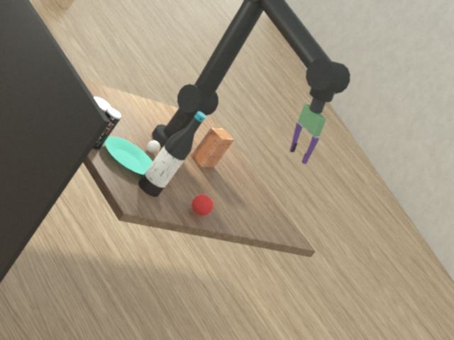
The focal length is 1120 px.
1. Work out how far the box at [212, 147] is from the camera's viewpoint. [m] Round it.
Roughly 3.8 m
2. How far away does the bottle at [170, 158] sit from the point where this was shot in m? Round it.
Roughly 3.4 m
3. I want to know how far the plate at [128, 154] is from the camera. [m] Round it.
Roughly 3.6 m
4. I want the one farther from the camera, pixel [194, 304] or pixel [311, 43].
Pixel [194, 304]
5. Which is farther out, pixel [118, 34] or the ball at [153, 146]?
Pixel [118, 34]
6. What distance is pixel [209, 151] from the camera at in m? Round it.
Roughly 3.9 m
7. Could you estimate how far pixel [149, 100] is from the camera in m? Round it.
Roughly 4.1 m
